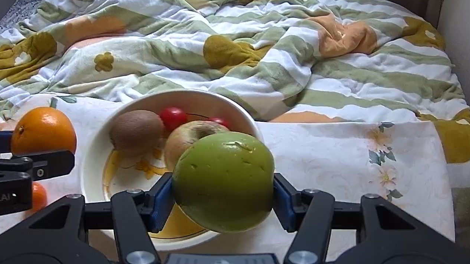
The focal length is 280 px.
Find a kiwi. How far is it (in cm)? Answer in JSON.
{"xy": [135, 131], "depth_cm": 29.0}
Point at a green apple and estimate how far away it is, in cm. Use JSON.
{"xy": [221, 186], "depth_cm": 10.9}
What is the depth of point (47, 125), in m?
0.167
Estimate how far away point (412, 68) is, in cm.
63.8
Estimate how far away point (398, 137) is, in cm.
29.2
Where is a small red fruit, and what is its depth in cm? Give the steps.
Pixel: (172, 116)
Edges: (163, 122), (183, 110)
Size in the image = √((183 - 163)² + (122 - 110)²) = 23 px
Actual size ≈ 2.8 cm
Depth = focal length · actual size / size in the image = 280 · 2.8 / 23 = 34.1 cm
